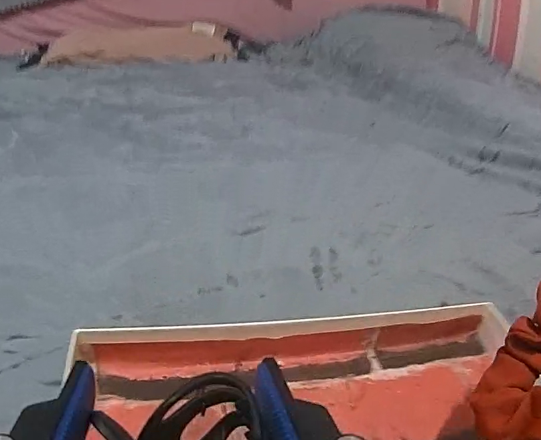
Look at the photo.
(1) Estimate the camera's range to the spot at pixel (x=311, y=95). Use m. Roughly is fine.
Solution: 0.98 metres
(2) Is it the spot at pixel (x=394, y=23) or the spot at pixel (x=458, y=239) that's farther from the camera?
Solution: the spot at pixel (x=394, y=23)
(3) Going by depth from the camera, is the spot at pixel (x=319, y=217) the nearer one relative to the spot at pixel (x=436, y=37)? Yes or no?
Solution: yes
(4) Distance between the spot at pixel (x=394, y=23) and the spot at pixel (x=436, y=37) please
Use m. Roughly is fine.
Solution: 0.17 metres
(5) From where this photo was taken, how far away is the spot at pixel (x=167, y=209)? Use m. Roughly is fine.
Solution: 0.44 metres
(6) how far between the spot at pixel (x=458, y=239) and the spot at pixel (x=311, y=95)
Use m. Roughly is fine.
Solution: 0.61 metres
